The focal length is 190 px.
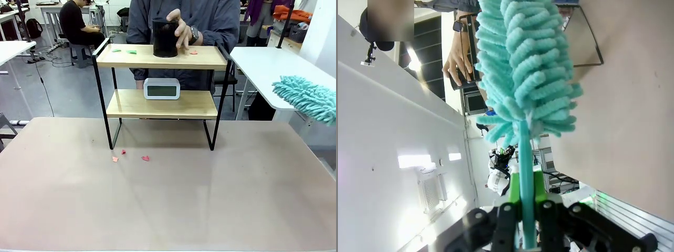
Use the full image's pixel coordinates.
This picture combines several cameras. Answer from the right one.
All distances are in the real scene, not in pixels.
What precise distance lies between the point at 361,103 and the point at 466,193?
160.49 inches

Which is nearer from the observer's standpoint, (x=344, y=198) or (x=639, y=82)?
(x=639, y=82)

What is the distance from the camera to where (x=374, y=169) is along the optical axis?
1762 mm

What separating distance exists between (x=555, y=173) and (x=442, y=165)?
2485mm

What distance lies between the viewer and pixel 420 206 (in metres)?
2.58

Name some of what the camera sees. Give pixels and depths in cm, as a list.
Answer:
- duster (527, 69): 11.9 cm

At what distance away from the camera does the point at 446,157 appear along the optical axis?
13.687 ft

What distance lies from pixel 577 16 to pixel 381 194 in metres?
2.33

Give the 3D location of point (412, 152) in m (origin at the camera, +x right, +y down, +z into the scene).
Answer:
(-1.373, 0.337, 2.703)

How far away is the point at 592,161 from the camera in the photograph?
60.9 cm

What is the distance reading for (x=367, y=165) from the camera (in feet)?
5.46

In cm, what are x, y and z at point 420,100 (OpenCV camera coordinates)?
(-146.2, -55.9, 320.7)

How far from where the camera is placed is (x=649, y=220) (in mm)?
431

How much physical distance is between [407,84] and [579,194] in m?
2.87

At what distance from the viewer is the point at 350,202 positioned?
1.29 m

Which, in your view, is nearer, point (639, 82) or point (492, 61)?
point (492, 61)

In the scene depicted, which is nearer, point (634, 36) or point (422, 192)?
point (634, 36)

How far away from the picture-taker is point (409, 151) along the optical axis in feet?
8.58
